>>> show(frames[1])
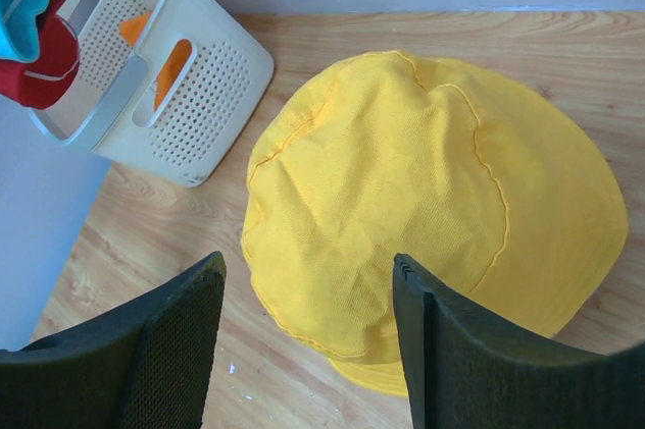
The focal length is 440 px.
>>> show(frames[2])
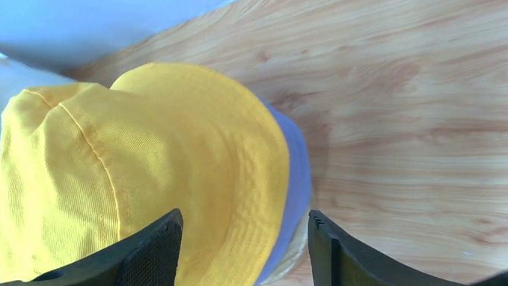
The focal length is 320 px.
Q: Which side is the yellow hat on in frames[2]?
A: left
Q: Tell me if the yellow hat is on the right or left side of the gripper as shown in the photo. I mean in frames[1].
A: right
